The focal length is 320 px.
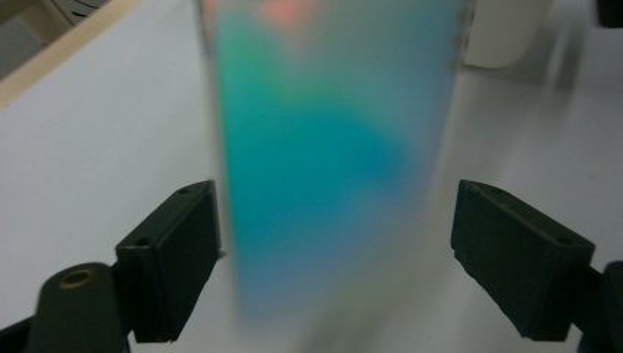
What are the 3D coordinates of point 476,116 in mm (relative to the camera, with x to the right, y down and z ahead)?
(111, -40, 214)

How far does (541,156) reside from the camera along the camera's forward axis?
192 mm

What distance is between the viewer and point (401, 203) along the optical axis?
18.5 cm

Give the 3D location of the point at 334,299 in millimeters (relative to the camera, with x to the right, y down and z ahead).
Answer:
(12, 64, 166)

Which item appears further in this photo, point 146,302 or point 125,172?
point 125,172

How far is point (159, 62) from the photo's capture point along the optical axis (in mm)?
300

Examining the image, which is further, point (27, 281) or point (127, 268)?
point (27, 281)

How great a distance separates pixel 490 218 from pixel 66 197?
0.872 feet

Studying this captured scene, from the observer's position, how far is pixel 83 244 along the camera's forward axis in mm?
204

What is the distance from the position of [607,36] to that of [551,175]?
5.57 inches

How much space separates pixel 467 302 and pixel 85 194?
253 millimetres

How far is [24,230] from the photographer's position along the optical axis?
217 millimetres

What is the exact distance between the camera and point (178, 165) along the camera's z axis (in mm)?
229

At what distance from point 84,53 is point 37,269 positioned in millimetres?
236

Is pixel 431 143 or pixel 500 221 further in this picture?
pixel 431 143

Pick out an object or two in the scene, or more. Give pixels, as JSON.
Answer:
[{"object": "blurred teal slab", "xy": [323, 161]}]

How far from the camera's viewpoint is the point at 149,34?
13.02 inches

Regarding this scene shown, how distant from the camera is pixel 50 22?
1.405 meters
